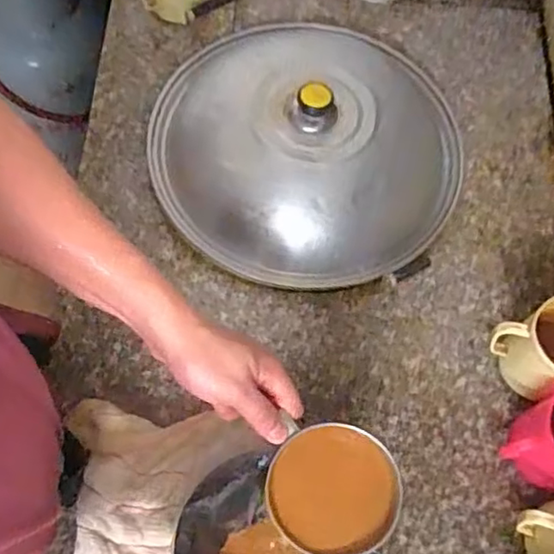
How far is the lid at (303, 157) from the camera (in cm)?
77.4
